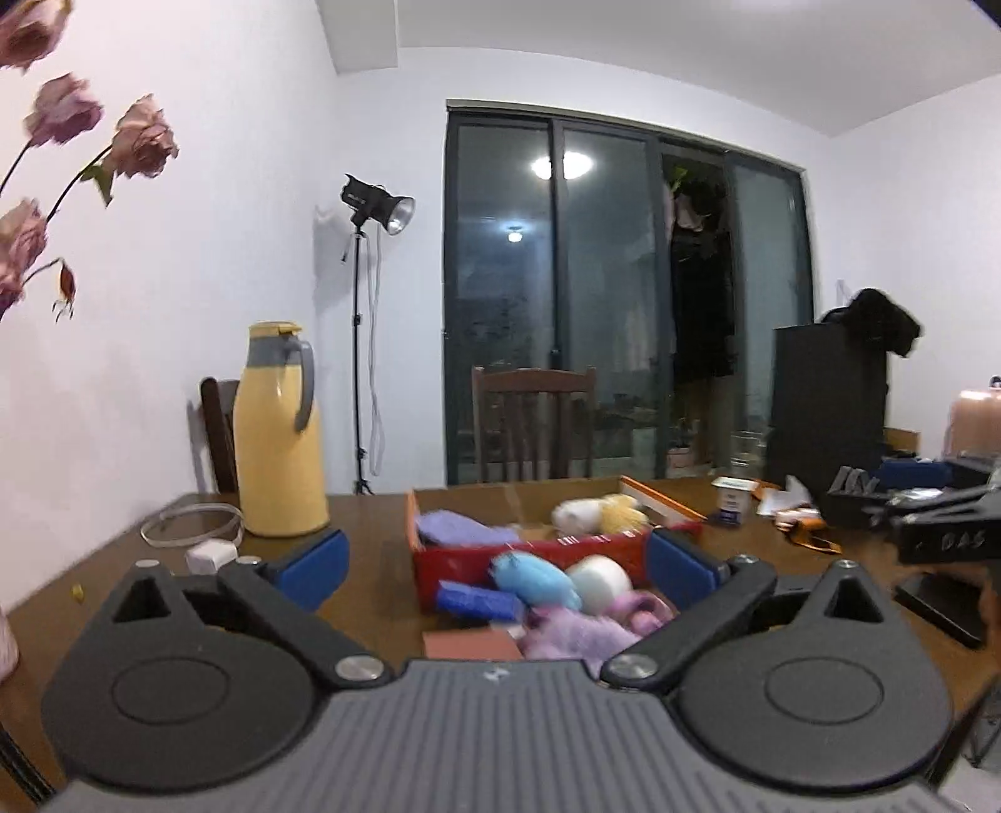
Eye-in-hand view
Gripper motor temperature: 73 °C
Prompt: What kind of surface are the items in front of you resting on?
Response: They are resting on a brown tabletop.

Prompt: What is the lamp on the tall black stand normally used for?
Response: It is normally used to light a scene for photography or video.

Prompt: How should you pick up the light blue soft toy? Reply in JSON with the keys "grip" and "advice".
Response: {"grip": "gentle", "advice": "Close your jaws around the middle of its body, squeeze lightly and lift slowly so the nearby items aren't disturbed."}

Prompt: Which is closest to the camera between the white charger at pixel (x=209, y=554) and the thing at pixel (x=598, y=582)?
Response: the thing at pixel (x=598, y=582)

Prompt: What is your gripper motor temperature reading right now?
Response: 73 °C

